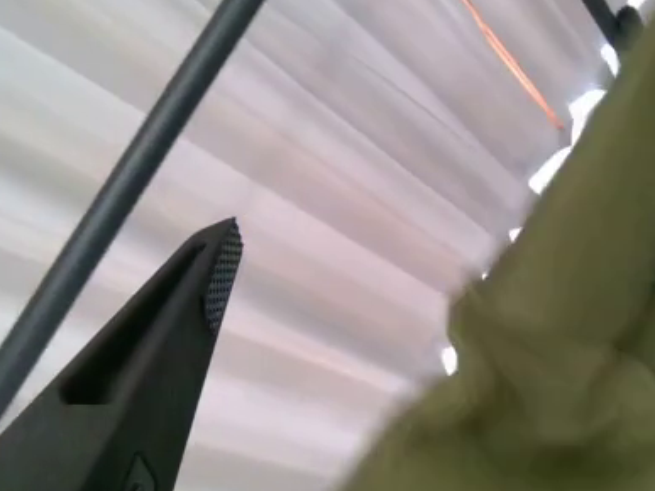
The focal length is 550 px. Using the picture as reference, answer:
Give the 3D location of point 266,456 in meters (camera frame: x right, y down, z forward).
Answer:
(-0.133, 0.482, 1.278)

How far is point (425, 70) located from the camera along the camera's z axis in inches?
49.29

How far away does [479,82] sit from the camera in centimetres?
133.4

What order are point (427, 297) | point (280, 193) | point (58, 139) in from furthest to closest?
point (427, 297), point (280, 193), point (58, 139)

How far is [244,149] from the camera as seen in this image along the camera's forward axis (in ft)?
3.612

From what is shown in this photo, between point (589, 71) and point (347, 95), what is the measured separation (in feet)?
2.698

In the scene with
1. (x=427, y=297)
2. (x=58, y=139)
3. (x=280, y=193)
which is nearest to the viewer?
(x=58, y=139)

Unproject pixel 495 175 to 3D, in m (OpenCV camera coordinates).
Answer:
(0.449, -0.187, 1.414)

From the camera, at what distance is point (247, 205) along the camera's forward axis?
3.695 ft

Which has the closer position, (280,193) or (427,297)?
(280,193)

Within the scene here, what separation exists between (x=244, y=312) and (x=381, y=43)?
646 millimetres

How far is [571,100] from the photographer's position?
150.8cm

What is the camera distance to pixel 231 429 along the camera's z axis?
3.994 feet

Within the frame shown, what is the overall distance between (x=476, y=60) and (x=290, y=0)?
494 millimetres

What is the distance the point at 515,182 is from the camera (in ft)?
4.773

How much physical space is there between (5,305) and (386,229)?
2.448 feet

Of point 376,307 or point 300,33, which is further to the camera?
point 376,307

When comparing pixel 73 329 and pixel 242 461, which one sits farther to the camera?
pixel 242 461

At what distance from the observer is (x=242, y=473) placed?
49.32 inches

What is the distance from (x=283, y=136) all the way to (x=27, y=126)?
43.2cm

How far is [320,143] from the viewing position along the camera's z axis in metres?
1.173

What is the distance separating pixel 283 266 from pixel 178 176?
0.932 ft

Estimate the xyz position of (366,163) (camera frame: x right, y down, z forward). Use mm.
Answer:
(92, -183, 1229)
